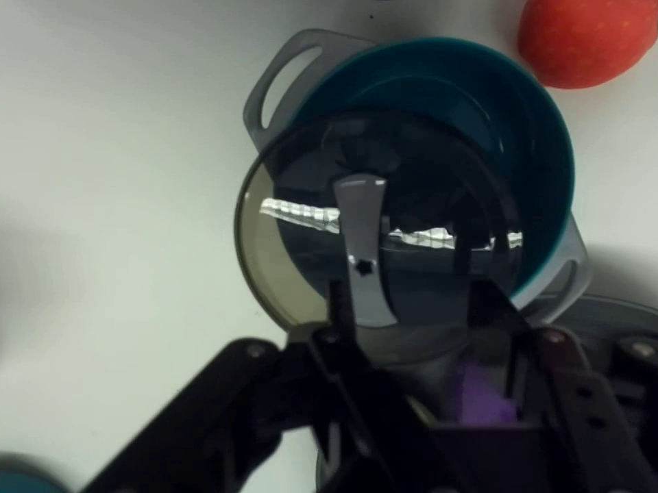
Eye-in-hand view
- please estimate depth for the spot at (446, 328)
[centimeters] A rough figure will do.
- It's about 20 cm away.
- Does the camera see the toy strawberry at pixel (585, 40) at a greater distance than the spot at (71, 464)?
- no
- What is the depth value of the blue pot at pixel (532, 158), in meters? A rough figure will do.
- Somewhere near 0.20 m.
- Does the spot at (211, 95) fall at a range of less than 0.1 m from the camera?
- no
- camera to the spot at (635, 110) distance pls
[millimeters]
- 251 mm or so.
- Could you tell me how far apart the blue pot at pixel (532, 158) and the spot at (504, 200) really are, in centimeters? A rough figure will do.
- Best guess: 4 cm.
